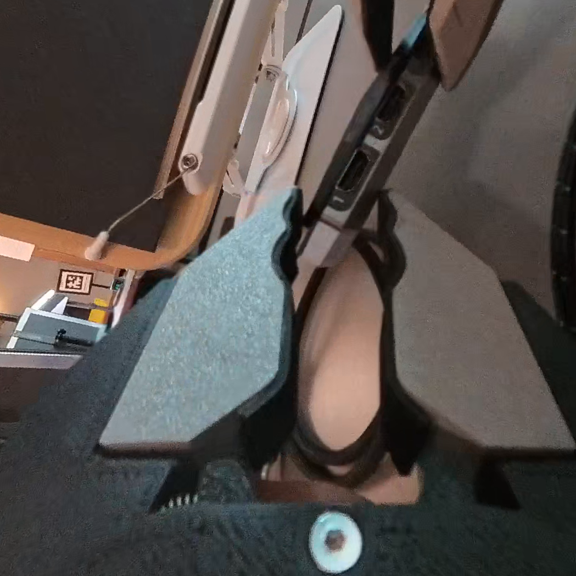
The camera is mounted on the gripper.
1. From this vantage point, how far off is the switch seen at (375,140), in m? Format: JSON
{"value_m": 0.127}
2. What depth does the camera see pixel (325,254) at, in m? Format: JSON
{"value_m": 0.136}
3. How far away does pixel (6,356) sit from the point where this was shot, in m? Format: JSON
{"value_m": 0.706}
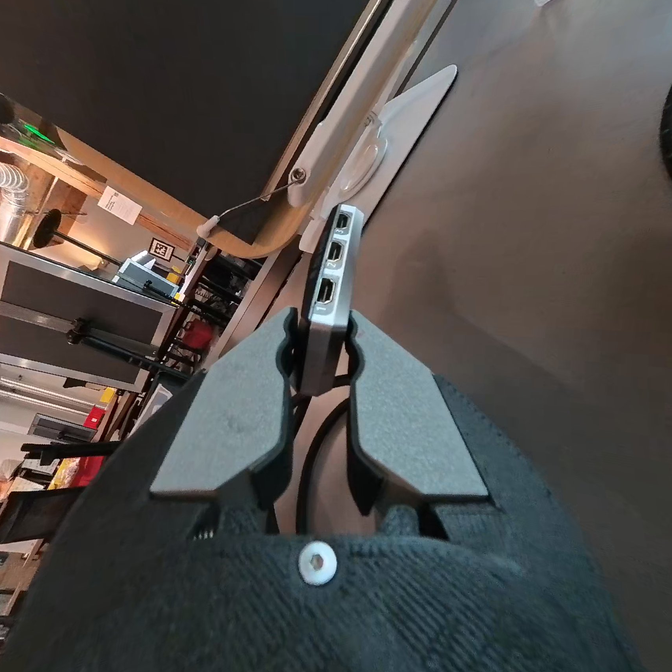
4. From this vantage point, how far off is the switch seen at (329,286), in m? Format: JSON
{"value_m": 0.122}
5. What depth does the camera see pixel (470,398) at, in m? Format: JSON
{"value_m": 0.157}
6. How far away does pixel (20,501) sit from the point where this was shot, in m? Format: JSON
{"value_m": 1.655}
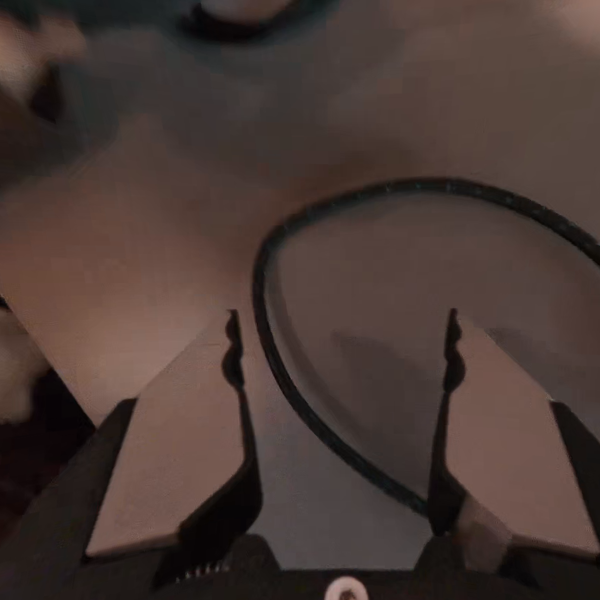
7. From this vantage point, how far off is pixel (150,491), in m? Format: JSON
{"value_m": 0.068}
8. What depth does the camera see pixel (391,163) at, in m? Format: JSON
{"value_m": 0.203}
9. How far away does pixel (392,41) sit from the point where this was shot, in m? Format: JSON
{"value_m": 0.219}
